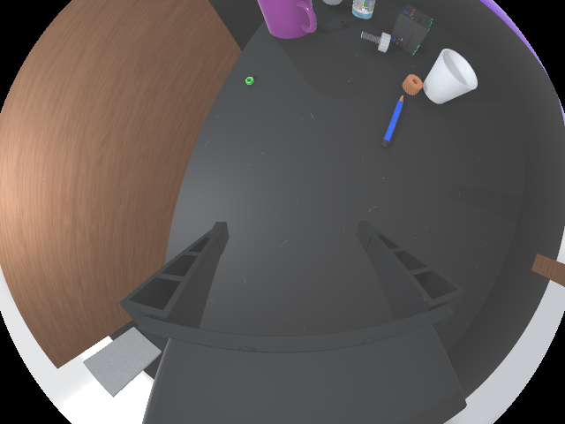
For the fingertips to be even with the cup at (441, 85), the arm must advance 12 cm.
The side offset from the fingertips to the cup at (441, 85) works out to 23 cm right.
Ignoring sideways offset, the pencil at (393, 123) is ahead of the fingertips along the approach axis by 15 cm.
Moving straight along its axis, the tool tip reaches the level of the mug at (289, 18) after 21 cm.
The end effector points straight at the nut at (250, 79) after shifting 6 cm left and 15 cm up.
Aiming the tool tip at the pencil at (393, 123) without moving forward requires 16 cm right and 8 cm up.
Along the gripper's pointing direction, the bolt at (380, 41) lies ahead of the fingertips by 19 cm.
